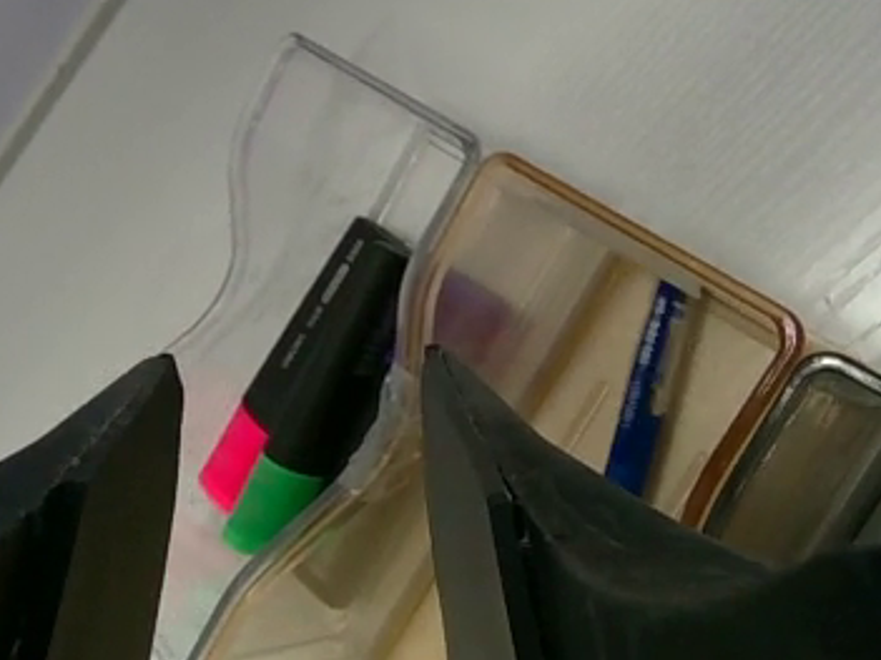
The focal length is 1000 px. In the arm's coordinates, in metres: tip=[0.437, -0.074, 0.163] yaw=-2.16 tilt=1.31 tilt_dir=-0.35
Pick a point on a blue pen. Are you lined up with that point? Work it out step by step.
Blue pen: pixel (643, 407)
Going straight down, the gripper lands at: (679, 463)
Gap right in the picture ≈ -0.006 m
Gap up in the picture ≈ 0.014 m
Picture right, in the arm's axes = (cos(yaw), sin(yaw)) = (cos(-2.16), sin(-2.16)) = (-0.556, -0.831)
Picture up, in the arm's axes = (-sin(yaw), cos(yaw)) = (0.831, -0.556)
Move = gap right × picture right + gap up × picture up = -0.006 × (-0.556, -0.831) + 0.014 × (0.831, -0.556) = (0.015, -0.003) m
Target = tip + move = (0.437, -0.074) + (0.015, -0.003) = (0.452, -0.077) m
Length of the move = √(0.015² + (-0.003)²) = 0.015 m
Lined up (within 0.02 m)? 0.015 < 0.02, so yes
